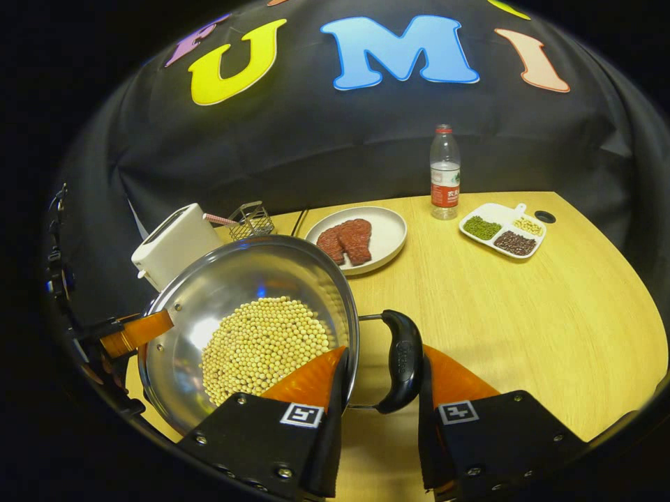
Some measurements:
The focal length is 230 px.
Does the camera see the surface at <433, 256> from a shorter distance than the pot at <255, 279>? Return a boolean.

False

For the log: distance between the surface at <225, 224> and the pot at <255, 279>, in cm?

Approx. 29 centimeters.

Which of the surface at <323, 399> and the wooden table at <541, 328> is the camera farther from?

The wooden table at <541, 328>.

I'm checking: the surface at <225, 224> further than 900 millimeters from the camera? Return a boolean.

False

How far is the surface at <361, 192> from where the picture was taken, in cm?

Approx. 57 centimeters.

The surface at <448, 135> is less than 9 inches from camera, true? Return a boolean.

False

